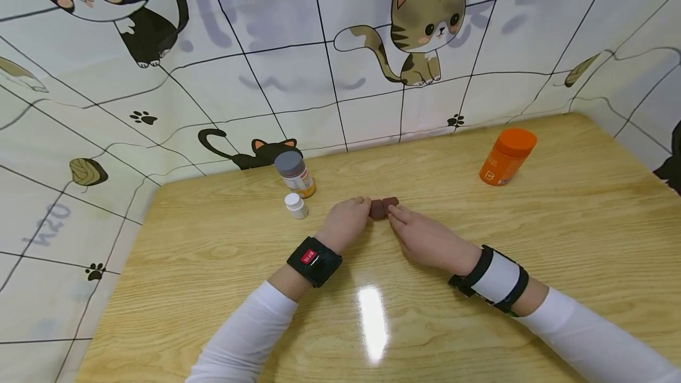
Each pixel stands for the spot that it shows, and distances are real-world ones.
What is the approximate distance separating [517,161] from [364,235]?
0.28 m

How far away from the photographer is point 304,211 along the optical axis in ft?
1.62

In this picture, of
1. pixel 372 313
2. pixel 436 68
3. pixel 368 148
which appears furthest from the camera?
pixel 368 148

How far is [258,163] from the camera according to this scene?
599 mm

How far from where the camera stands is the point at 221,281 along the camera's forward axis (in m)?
0.45

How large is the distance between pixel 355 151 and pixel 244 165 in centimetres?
26.8

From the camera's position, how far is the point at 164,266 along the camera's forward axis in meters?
0.49

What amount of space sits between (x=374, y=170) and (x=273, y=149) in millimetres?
227

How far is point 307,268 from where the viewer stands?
1.124 ft

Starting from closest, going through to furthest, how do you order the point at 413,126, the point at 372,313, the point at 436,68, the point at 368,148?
the point at 372,313
the point at 436,68
the point at 413,126
the point at 368,148

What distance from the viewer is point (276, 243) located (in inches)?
18.72

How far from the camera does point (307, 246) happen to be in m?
0.36

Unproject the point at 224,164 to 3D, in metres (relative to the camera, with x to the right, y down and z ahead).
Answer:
(-0.264, -0.073, 0.598)

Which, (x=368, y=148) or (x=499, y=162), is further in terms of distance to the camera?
(x=368, y=148)

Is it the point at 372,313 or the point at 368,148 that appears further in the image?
the point at 368,148

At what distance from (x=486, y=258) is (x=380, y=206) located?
7.84 inches

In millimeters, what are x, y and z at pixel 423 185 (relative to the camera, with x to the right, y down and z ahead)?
(172, -15, 496)

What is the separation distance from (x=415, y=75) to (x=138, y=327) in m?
0.66

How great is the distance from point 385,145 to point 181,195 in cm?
49.5

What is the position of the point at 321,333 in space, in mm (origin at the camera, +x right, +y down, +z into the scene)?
(-21, 232, 374)

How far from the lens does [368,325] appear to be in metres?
0.37

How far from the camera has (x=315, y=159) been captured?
60.3 centimetres

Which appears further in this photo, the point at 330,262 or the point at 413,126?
the point at 413,126
